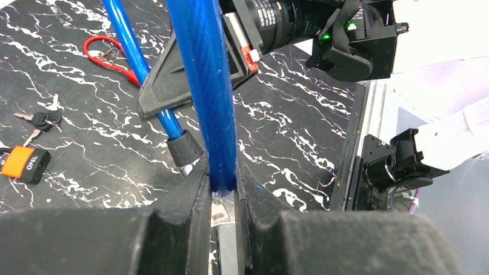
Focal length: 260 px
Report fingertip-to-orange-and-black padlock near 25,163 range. About 34 cm
